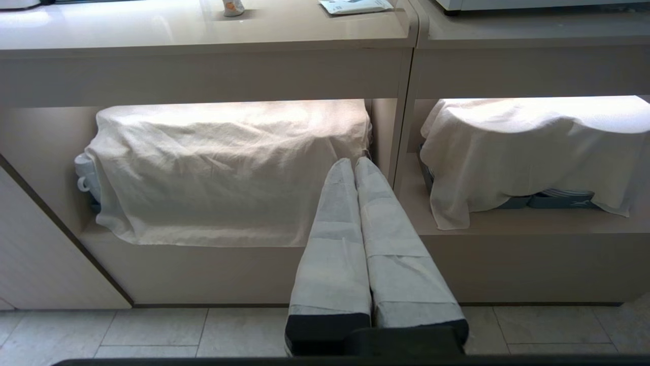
Measured in 3D, the distance from the spot at (392, 117) to the spot at (631, 32) is 38.1 cm.
Measured in 3D, the distance from the spot at (175, 207) to the spot at (624, 78) is 99.4 cm.
Measured in 3D, the distance from the spot at (27, 33) to the spot at (628, 188) is 132.9 cm.
From the look of it, the spot at (454, 180) is 85.4 cm from the camera.
From the camera's viewpoint, the closer of the spot at (631, 32) and the spot at (175, 207) is the spot at (631, 32).
Seen from the camera, the spot at (624, 78) lies at a depth of 55.0 cm.
The distance between the lens and the spot at (628, 188) is 81.5 cm.
